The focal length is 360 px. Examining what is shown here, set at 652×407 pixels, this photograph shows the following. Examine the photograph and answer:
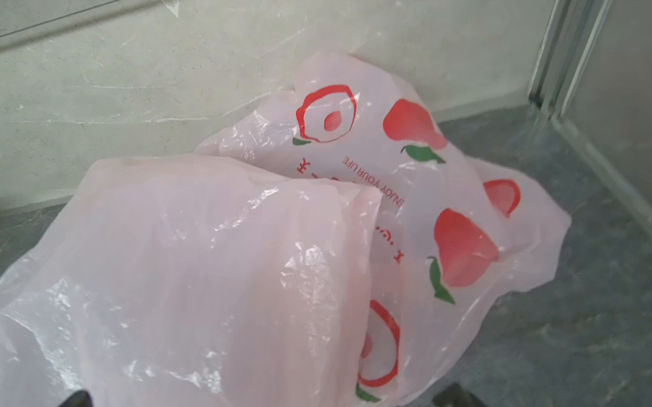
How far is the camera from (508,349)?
30.8 centimetres

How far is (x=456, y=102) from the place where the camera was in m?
0.50

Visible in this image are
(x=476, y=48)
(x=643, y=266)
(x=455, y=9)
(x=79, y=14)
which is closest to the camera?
(x=643, y=266)

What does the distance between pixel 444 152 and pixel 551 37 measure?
0.28 metres

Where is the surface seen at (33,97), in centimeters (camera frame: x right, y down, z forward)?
(-38.0, -12.9, 41.6)

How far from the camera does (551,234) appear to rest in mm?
286

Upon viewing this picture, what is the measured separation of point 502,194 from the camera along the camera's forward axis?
30.1 cm

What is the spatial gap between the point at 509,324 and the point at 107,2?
0.49 m

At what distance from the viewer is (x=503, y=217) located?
0.969 ft

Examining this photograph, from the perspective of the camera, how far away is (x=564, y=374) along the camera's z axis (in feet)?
0.97

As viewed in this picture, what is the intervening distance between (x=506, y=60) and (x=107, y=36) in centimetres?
48.5

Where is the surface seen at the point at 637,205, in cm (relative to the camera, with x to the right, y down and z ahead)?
(28.7, 0.1, 38.0)

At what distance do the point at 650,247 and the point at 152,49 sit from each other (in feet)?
1.73

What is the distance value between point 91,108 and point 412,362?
1.537 feet

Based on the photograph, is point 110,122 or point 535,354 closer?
point 535,354

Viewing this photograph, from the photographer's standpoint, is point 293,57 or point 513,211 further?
point 293,57

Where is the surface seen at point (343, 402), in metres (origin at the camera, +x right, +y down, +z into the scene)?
(0.010, 0.124, 0.243)

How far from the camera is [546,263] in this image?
281mm

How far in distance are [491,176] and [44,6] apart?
477mm

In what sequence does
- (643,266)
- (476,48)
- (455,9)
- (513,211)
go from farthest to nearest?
1. (476,48)
2. (455,9)
3. (643,266)
4. (513,211)

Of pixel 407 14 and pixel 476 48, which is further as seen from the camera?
pixel 476 48

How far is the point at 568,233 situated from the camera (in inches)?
14.33

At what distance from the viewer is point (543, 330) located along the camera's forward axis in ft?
1.03
